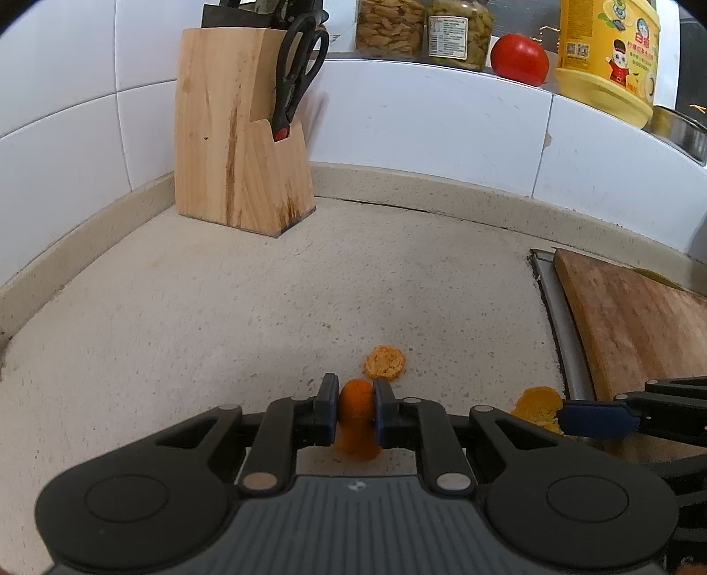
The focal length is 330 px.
The distance from the camera to the spot at (479, 315) is 223 mm.
Between the spot at (329, 77) and the spot at (458, 185), the distance is 190 mm.
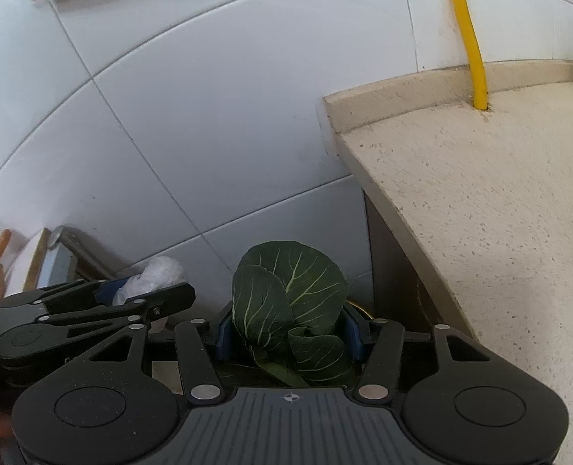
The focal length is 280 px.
The distance from the camera to the spot at (502, 184) is 187 mm.
Between the spot at (229, 224) and the spot at (67, 309), the distance is 245 mm.
